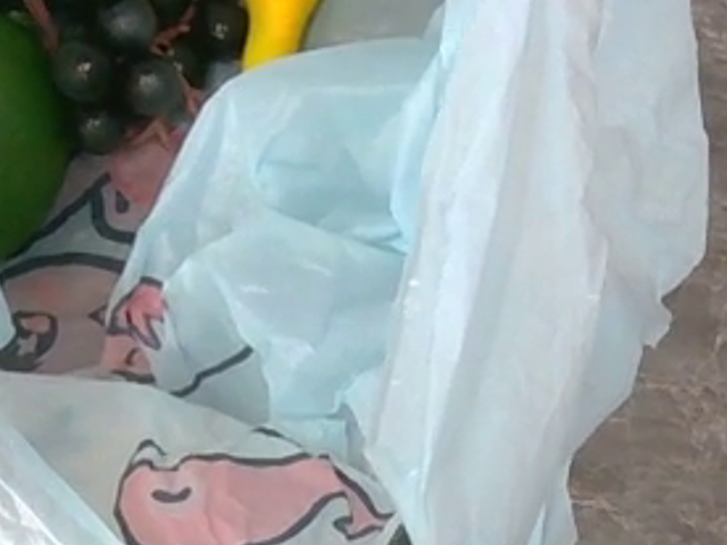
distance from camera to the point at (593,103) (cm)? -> 14.2
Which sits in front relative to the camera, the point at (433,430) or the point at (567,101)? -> point at (433,430)
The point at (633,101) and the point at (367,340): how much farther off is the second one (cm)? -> 11.2
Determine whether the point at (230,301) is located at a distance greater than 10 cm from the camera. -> yes
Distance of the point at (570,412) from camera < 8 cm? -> no
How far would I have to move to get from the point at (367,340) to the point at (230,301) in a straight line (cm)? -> 3.3
